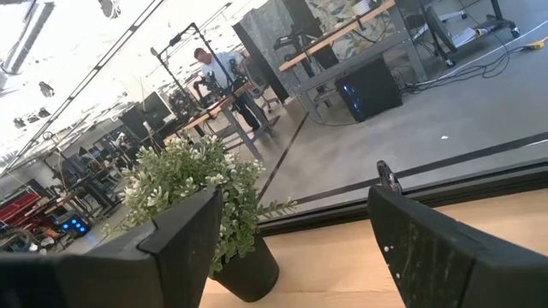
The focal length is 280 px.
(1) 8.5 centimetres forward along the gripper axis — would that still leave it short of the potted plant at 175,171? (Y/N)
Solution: Y
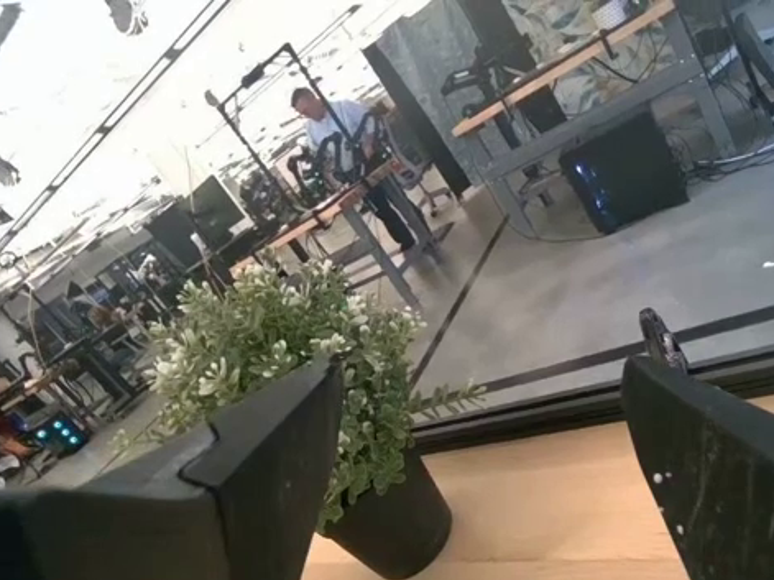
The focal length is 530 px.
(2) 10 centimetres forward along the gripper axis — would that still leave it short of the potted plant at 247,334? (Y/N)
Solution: Y
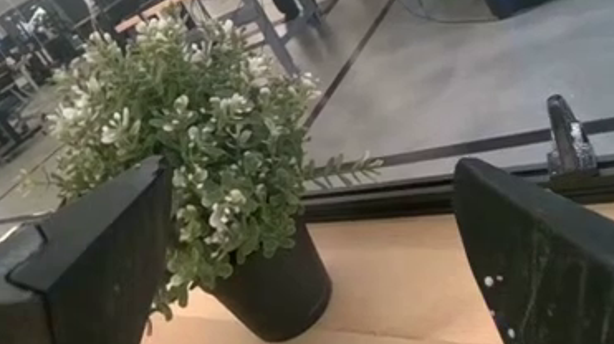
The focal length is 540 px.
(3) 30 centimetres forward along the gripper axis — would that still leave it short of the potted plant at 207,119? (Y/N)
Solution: N
